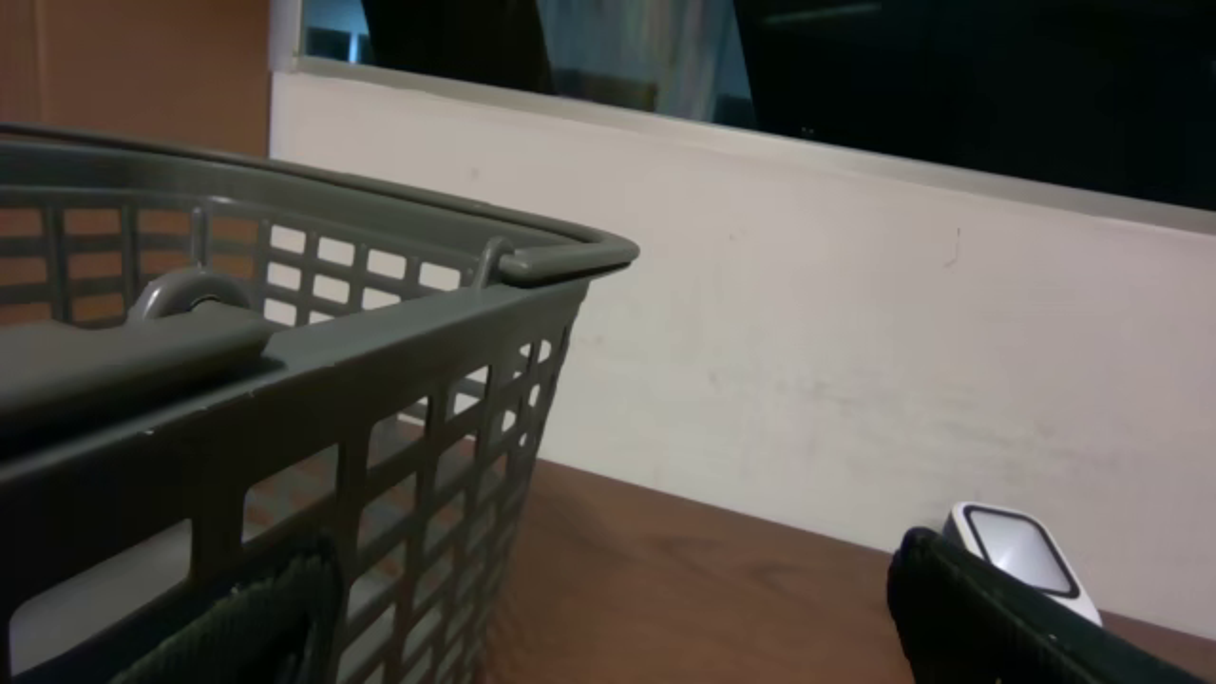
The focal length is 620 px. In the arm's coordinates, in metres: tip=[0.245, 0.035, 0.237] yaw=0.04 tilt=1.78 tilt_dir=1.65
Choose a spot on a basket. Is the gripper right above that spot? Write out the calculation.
Basket: at (209, 249)
Where the gripper would land: below the picture
Offset right in the picture ~ -0.238 m
Offset up in the picture ~ 0.284 m
Picture right, in the arm's axes = (cos(yaw), sin(yaw)) = (cos(0.04), sin(0.04)) = (0.999, 0.040)
Picture up, in the arm's axes = (-sin(yaw), cos(yaw)) = (-0.040, 0.999)
Move = offset right * picture right + offset up * picture up = -0.238 * (0.999, 0.040) + 0.284 * (-0.040, 0.999) = (-0.249, 0.274) m
Goal = tip + move = (0.245, 0.035) + (-0.249, 0.274) = (-0.004, 0.309) m
Length of the move = sqrt((-0.249)**2 + 0.274**2) = 0.370 m
Lined up (within 0.02 m)? 0.370 >= 0.02, so no
